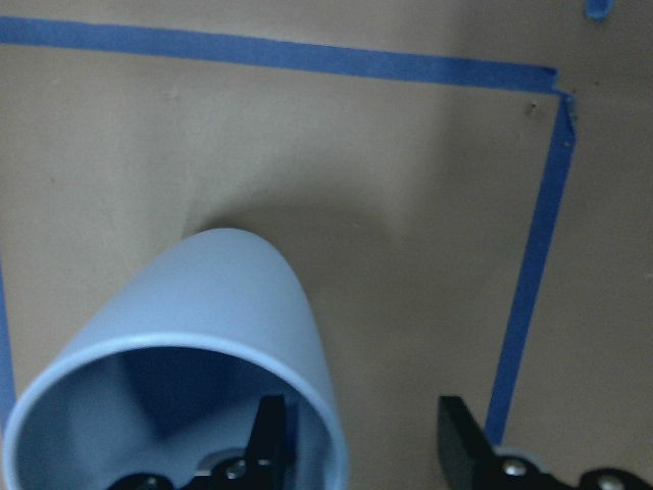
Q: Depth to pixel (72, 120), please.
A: 192 millimeters
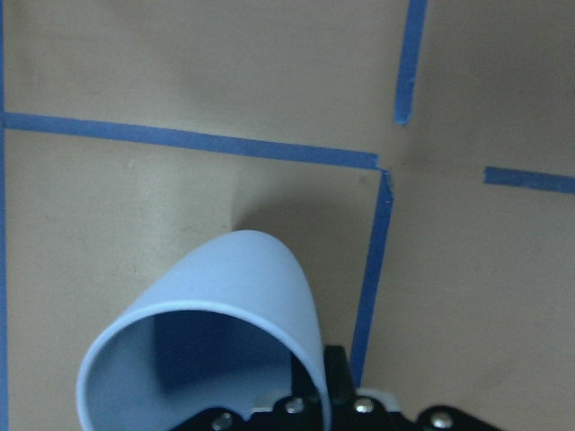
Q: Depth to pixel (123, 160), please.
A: 254 millimeters
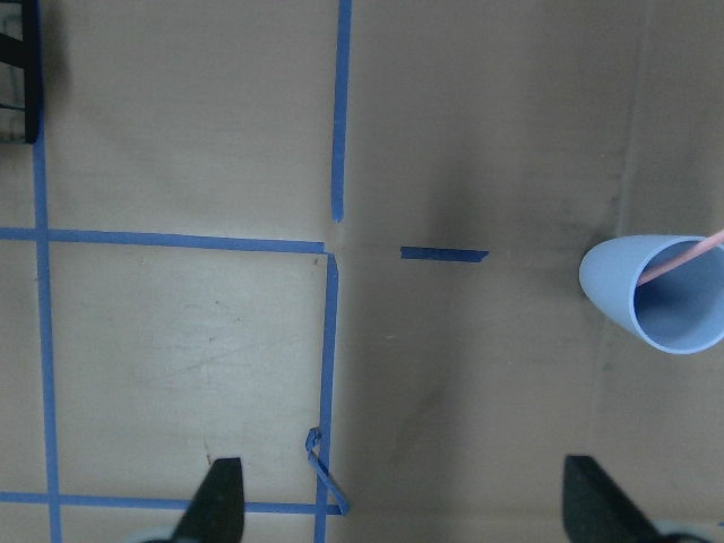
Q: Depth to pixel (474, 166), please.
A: 428 millimeters
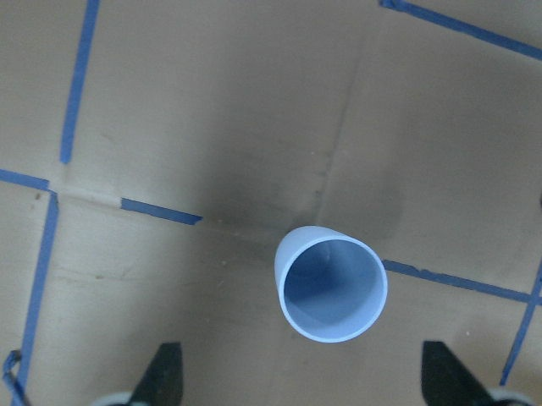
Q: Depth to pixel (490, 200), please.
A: 395 millimeters
